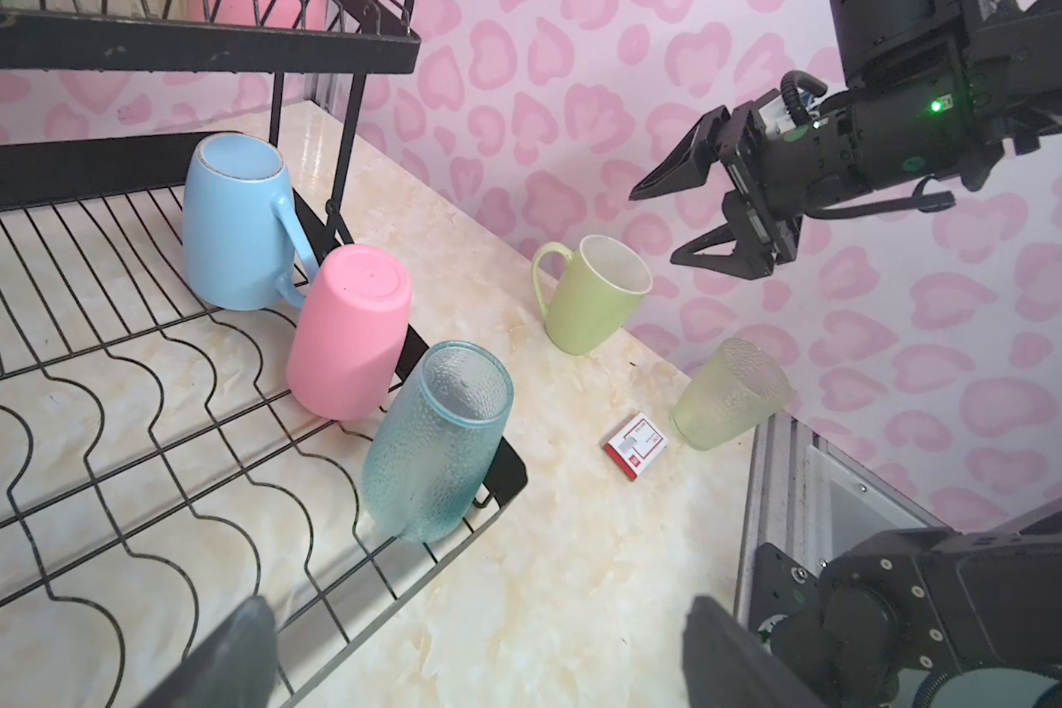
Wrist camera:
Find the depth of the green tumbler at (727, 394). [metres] 0.486 m
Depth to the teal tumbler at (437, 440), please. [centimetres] 27.9 cm
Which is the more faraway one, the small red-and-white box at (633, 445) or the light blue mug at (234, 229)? the small red-and-white box
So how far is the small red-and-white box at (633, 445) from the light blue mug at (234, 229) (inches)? 15.3 in
